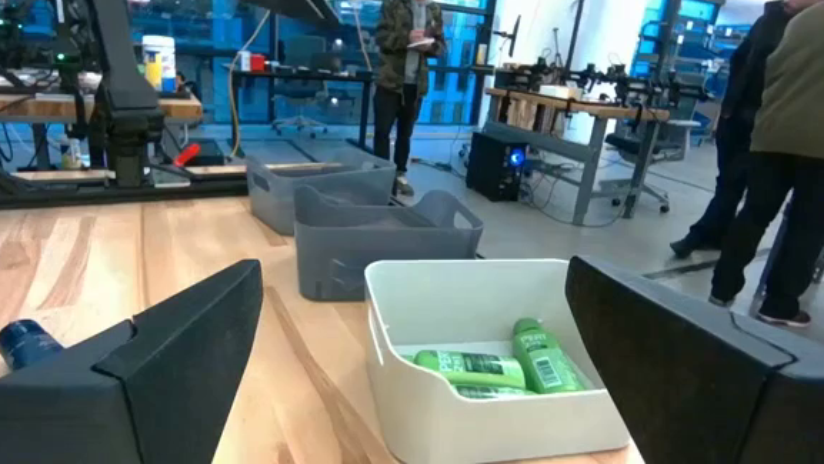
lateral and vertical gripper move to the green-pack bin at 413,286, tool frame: 0.6 inches right and 5.5 inches down
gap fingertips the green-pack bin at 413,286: 10.9 inches
